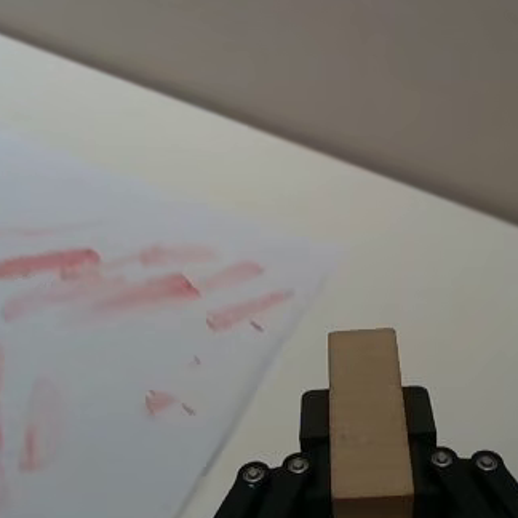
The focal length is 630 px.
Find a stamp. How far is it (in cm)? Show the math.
Pixel: (363, 392)
Endpoints: (329, 439), (408, 431)
Size in the image = sqrt((408 - 329)^2 + (439 - 431)^2) = 79 px
Physical size: about 1.8 cm
Distance = focal length * physical size / size in the image = 630 * 1.8 / 79 = 14.4 cm
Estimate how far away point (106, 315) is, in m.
0.27
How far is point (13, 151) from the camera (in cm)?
33.9
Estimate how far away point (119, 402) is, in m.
0.25
